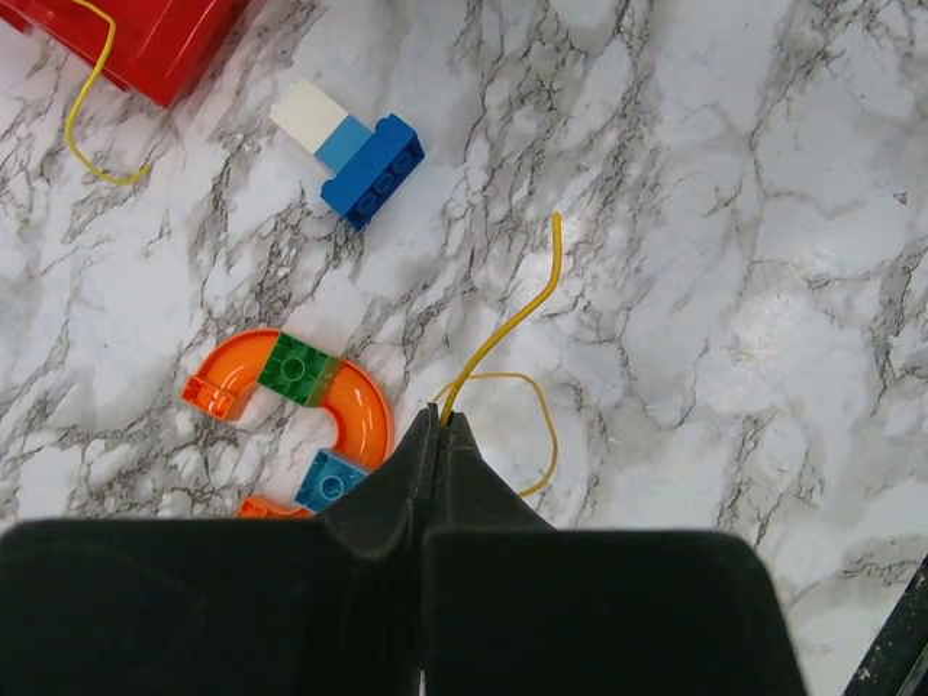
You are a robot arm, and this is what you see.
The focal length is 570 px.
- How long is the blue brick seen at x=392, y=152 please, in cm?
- Somewhere around 6.3 centimetres.
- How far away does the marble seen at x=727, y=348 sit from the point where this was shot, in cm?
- Roughly 32.6 centimetres from the viewpoint.
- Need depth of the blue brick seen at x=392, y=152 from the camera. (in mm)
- Roughly 321 millimetres.
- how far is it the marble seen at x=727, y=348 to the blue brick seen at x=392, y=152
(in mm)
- Close to 222 millimetres.
